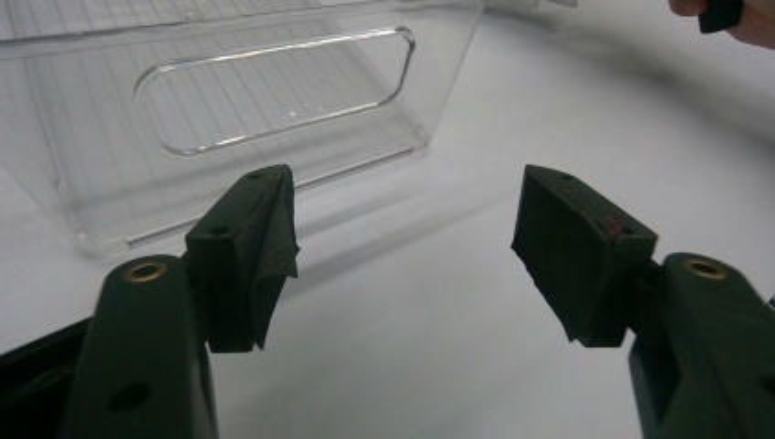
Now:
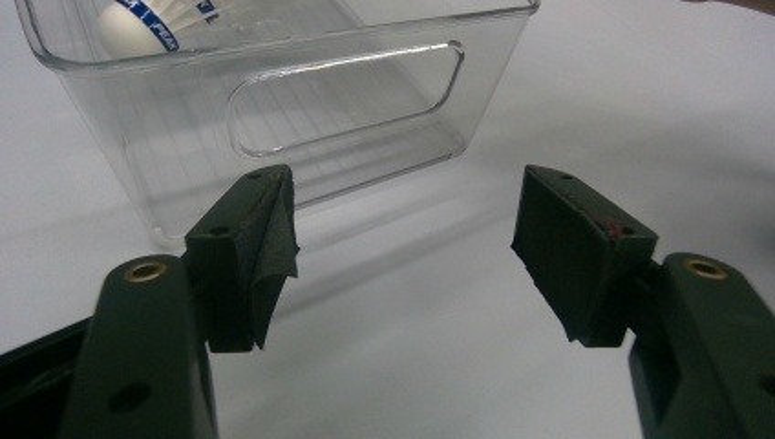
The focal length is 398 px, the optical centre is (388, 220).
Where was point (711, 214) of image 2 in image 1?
[678, 207]
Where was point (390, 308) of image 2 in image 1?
[340, 314]
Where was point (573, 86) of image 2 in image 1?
[541, 77]
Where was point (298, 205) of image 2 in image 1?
hidden
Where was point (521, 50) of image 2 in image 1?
[489, 40]
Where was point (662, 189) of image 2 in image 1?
[630, 182]
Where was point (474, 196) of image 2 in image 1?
[435, 193]
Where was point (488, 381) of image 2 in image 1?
[444, 389]
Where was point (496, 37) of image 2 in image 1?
[449, 23]
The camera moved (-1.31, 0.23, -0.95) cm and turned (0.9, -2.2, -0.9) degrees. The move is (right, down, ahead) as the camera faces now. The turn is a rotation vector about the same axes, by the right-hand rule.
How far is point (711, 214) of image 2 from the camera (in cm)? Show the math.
In image 1: (678, 207)
Lens distortion: small
With the camera's turn undone = (678, 207) rotated by (-0.9, 2.2, 0.9) degrees = (702, 218)
Shift in x = 702 - 711 = -9 px, too small to triangulate
Depth ~ 22.2 cm
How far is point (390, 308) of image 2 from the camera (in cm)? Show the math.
In image 1: (340, 314)
Lens distortion: small
With the camera's turn undone = (340, 314) rotated by (-0.9, 2.2, 0.9) degrees = (354, 320)
Shift in x = 354 - 390 = -36 px
Pixels from centre = 354 - 388 = -34 px
Depth = (focal length * move right - pixels from centre * move ahead) / shift = (398 * (-1.31) - (-34) * (-0.95)) / (-36) = (-521.38 - 32.3) / (-36) = -553.68 / (-36) = 15.4 cm
